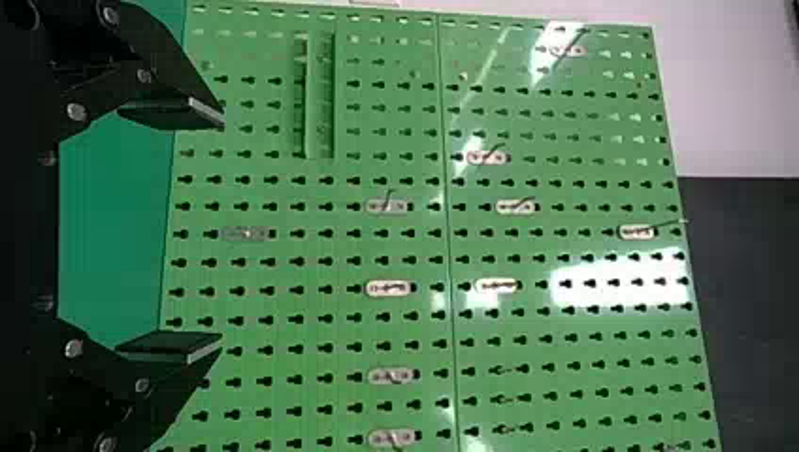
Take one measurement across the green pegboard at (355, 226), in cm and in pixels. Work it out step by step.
True size ≈ 109.5 cm
Edges: (170, 226), (681, 226)
Size in pixels = 681 − 170 = 511 px
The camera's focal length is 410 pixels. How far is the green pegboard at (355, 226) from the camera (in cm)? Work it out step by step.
Depth = focal length × true size / size in pixels = 410 × 109.5 / 511 = 87.9 cm
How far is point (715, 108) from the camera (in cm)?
113.5
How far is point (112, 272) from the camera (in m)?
0.73
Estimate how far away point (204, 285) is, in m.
0.77
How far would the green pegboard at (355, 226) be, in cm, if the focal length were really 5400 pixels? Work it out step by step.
Depth = focal length × true size / size in pixels = 5400 × 109.5 / 511 = 1157.1 cm
